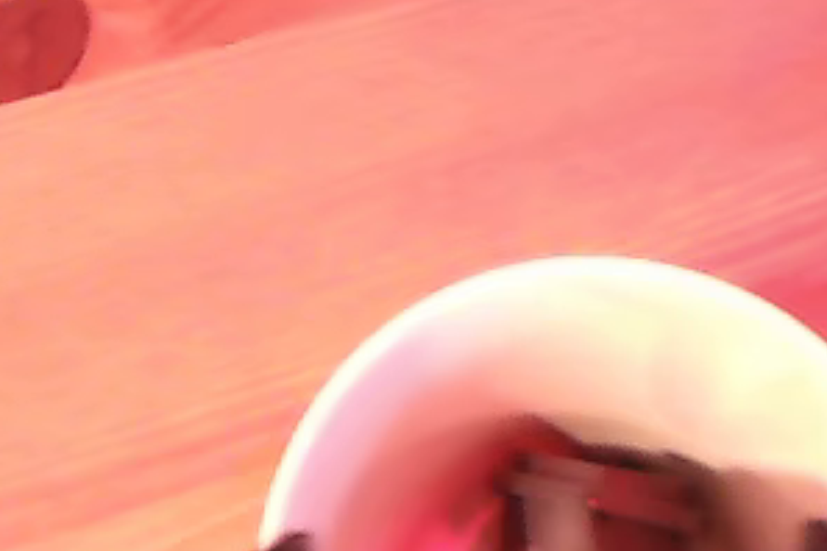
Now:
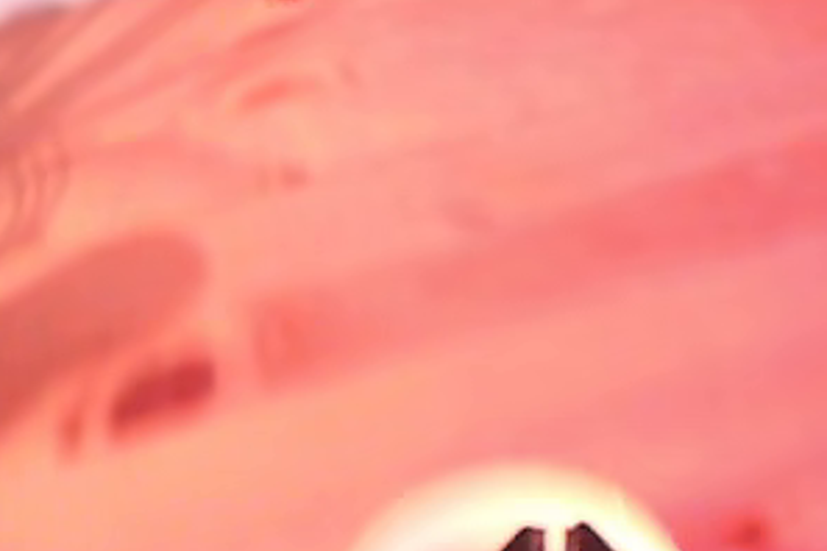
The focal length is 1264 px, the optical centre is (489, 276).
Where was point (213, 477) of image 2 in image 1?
[86, 179]
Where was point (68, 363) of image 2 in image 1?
out of view
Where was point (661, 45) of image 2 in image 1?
out of view
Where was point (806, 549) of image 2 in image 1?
out of view
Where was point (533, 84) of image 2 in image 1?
out of view
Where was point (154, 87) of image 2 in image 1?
out of view
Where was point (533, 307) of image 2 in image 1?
out of view
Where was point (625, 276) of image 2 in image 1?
out of view
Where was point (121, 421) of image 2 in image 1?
out of view
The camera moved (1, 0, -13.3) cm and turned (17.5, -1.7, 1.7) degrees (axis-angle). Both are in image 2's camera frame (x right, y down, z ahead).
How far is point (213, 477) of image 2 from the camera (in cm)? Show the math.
In image 1: (86, 179)
Lens distortion: small
Corrected for the turn = (86, 179) rotated by (-17.5, 1.7, -1.7) degrees = (121, 581)
Disparity in y = 581 - 477 = 104 px
Pixels from centre = 581 - 276 = 305 px
Depth = (focal length * move down - pixels from centre * move ahead) / disparity = (1264 * 0 - 305 * (-13.3)) / 104 = (0 - (-4056.5)) / 104 = 4056.5 / 104 = 39.0 cm
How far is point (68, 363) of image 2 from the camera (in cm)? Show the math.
In image 1: out of view, so can't triangulate
Estimated depth ~ 41.8 cm
